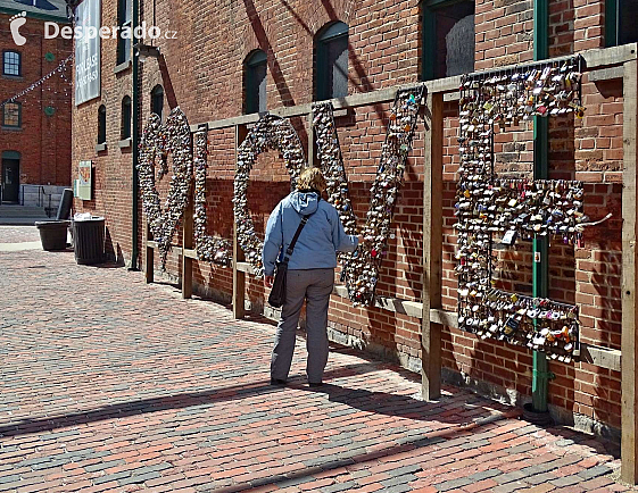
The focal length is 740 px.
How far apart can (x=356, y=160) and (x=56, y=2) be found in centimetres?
4233

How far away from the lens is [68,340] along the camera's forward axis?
878cm

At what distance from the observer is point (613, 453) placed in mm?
4940

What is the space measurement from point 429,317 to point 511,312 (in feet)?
2.93

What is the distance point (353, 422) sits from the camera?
568 centimetres

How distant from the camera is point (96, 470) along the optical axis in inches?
185

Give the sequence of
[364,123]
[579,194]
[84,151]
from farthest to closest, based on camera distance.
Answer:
[84,151]
[364,123]
[579,194]

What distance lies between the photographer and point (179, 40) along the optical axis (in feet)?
44.3

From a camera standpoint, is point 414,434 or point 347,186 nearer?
point 414,434

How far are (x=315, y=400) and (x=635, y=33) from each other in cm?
376

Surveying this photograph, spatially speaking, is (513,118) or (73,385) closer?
(513,118)

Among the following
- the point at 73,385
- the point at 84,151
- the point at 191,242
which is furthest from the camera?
the point at 84,151

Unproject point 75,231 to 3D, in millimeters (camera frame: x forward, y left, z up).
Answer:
(17587, 5754, 363)

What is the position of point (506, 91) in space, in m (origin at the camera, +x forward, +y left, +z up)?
(5.47, -1.39, 1.15)

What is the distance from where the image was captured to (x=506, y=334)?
551 cm

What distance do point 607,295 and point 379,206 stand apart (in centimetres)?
262

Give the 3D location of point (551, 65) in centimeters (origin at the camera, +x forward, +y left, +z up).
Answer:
(512, -161, 126)

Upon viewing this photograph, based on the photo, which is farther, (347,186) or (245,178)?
(245,178)

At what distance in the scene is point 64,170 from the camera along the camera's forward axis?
44.4 metres

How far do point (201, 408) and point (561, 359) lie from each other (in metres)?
2.86

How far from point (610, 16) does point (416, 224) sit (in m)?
2.65

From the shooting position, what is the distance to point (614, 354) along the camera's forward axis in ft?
15.5

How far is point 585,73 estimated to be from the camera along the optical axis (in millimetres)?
5316
